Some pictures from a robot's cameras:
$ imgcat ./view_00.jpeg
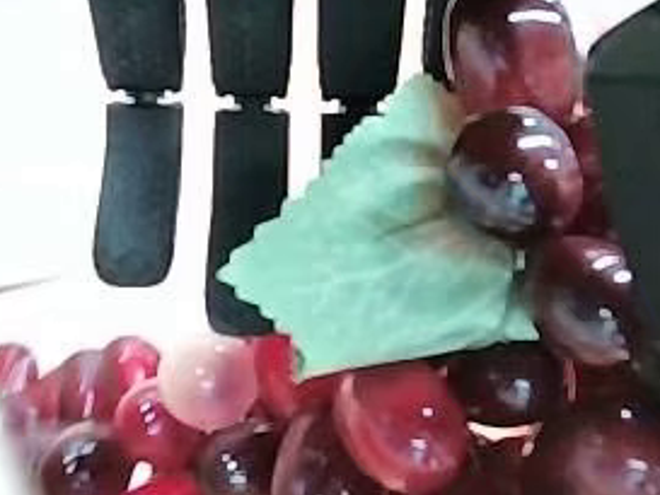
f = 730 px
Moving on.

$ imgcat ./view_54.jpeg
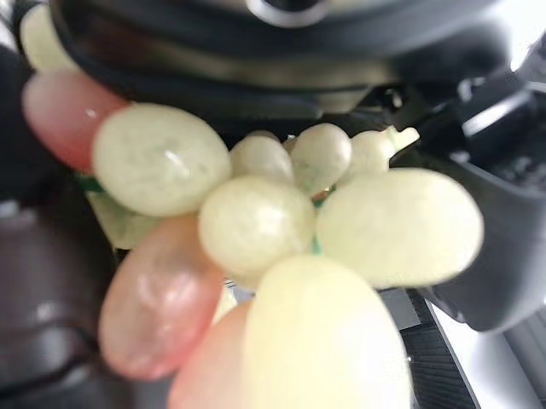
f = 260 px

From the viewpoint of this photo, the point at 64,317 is 62 mm away.
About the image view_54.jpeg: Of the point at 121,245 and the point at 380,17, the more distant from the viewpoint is the point at 121,245.
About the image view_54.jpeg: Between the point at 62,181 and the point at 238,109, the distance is 50 mm.
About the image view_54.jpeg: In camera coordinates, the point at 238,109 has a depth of 57 mm.
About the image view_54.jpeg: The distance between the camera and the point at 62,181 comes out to 66 mm.
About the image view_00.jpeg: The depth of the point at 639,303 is 82 mm.
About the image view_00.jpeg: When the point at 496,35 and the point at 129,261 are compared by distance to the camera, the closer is the point at 496,35.
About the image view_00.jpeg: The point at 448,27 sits 100 mm from the camera.
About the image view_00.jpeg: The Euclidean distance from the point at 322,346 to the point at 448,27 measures 47 mm.
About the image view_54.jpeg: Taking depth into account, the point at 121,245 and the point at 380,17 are 85 mm apart.
